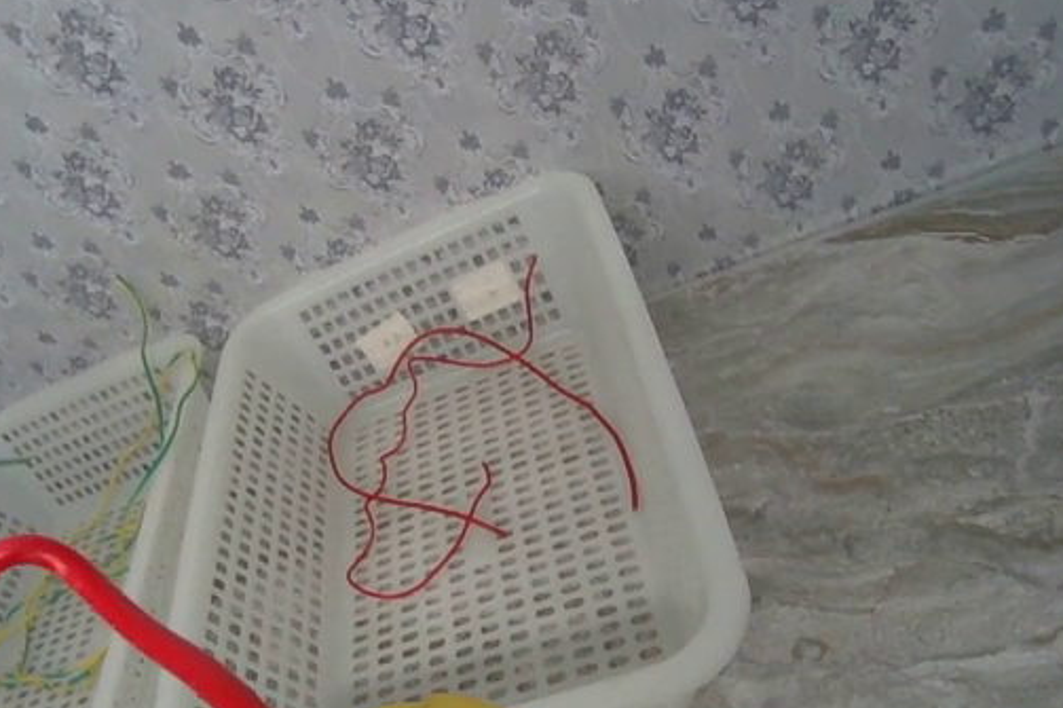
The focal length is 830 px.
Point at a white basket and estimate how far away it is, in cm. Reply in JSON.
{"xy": [586, 622], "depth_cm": 41.7}
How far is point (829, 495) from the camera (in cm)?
40.8
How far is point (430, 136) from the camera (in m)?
0.502
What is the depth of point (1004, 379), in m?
0.404
